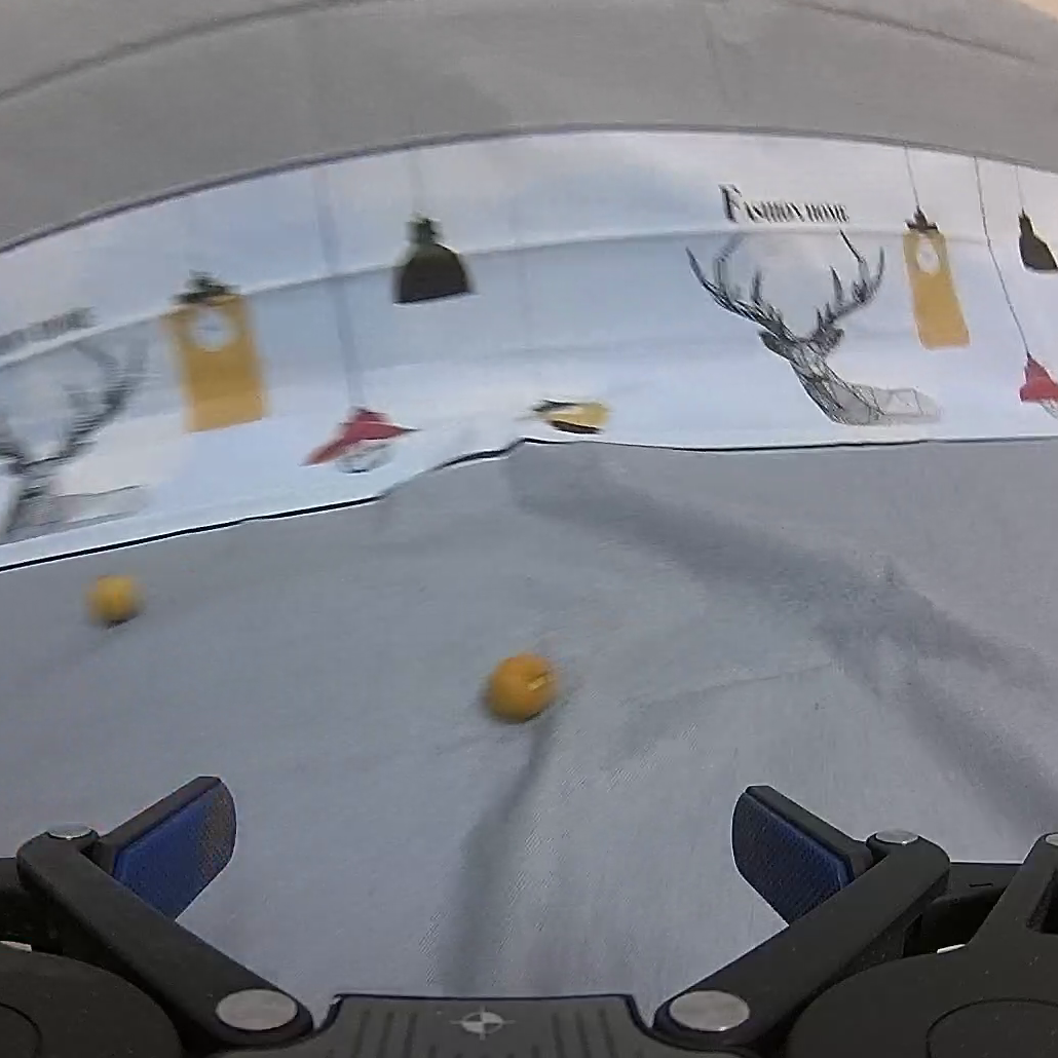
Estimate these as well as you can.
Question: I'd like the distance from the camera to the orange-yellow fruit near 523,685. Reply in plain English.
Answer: Maybe 30.6 cm.

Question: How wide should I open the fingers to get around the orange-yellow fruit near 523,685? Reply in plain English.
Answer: Probably around 3.0 cm.

